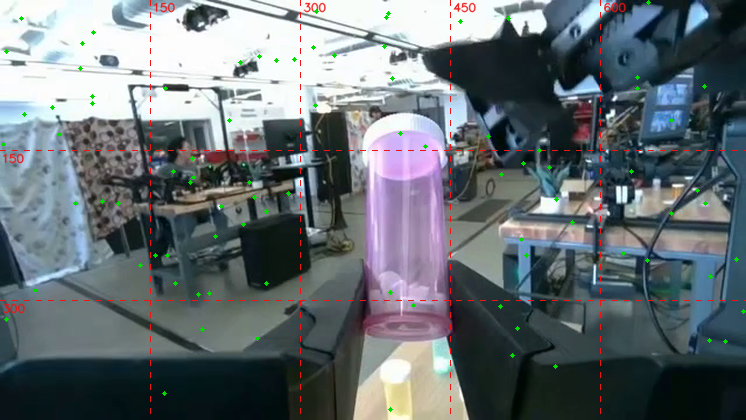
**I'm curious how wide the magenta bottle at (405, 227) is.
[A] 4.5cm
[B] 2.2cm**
[B] 2.2cm

